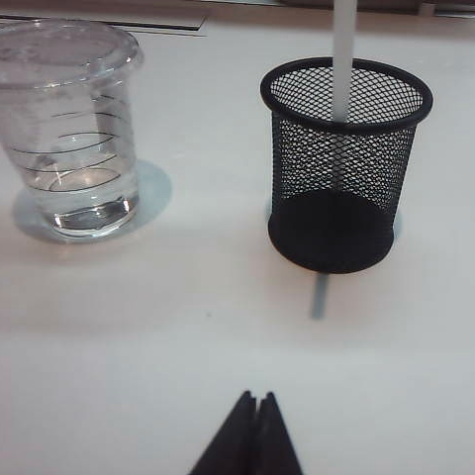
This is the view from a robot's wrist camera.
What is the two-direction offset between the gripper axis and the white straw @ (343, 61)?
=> Right: 1.0 inches; up: 1.6 inches
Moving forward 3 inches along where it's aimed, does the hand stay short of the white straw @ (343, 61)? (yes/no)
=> Yes
